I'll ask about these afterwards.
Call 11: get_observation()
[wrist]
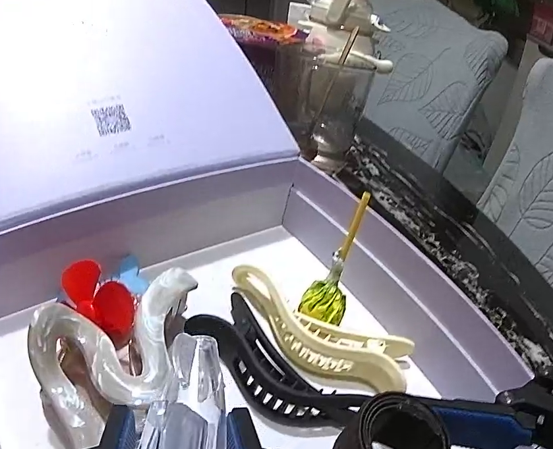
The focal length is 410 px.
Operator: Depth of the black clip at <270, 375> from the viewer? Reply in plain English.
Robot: Somewhere near 6.9 inches.
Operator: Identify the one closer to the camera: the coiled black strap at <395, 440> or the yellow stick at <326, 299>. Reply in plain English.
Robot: The closer one is the coiled black strap.
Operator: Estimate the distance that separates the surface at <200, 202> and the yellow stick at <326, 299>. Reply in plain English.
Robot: roughly 3.5 inches
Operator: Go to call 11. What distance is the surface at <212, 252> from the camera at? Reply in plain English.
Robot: Its depth is about 9.9 inches.
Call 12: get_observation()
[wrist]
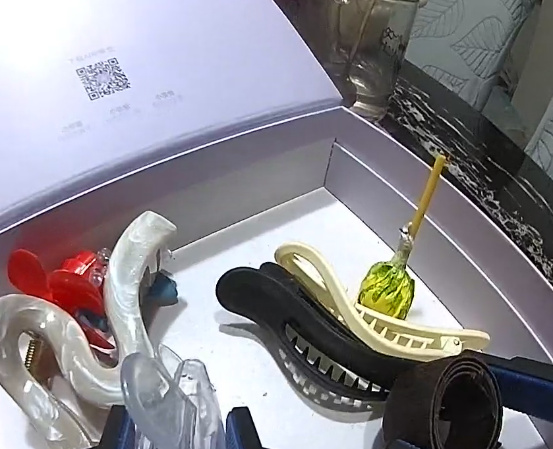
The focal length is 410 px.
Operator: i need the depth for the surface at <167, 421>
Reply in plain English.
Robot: The depth is 4.0 inches.
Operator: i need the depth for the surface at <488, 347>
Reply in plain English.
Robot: About 6.8 inches from the camera.
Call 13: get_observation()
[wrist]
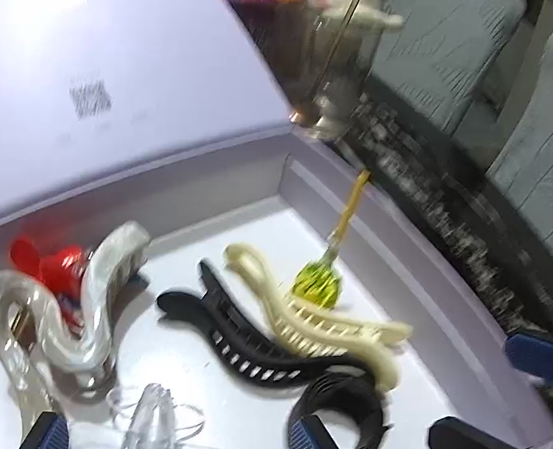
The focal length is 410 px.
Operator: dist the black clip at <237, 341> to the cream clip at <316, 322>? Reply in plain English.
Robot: ~1.7 inches
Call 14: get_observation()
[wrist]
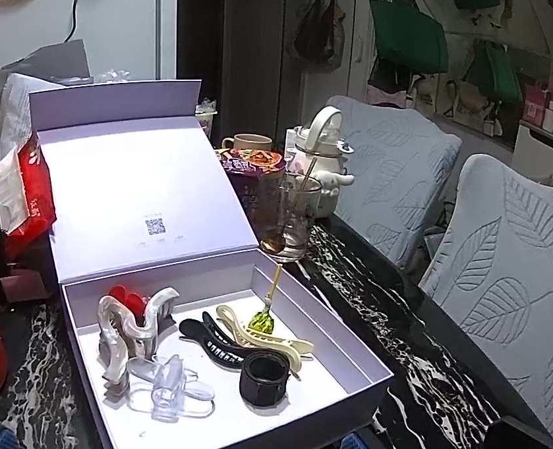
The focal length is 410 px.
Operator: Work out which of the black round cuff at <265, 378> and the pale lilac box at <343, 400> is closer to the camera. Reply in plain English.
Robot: Closer: the pale lilac box
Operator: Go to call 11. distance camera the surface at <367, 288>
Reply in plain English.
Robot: That's 9.3 inches.
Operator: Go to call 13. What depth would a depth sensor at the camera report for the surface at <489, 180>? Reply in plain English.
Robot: Looks like 15.1 inches.
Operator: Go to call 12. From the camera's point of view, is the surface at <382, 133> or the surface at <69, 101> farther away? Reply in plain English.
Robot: My answer is the surface at <382, 133>.
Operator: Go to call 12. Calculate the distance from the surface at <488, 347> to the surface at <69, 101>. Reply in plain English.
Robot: My estimate is 8.5 inches.
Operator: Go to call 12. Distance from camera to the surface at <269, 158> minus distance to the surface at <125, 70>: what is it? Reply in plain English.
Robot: The surface at <269, 158> is farther by 1.4 inches.
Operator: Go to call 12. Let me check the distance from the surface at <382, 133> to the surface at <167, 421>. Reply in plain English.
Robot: About 6.3 inches apart.
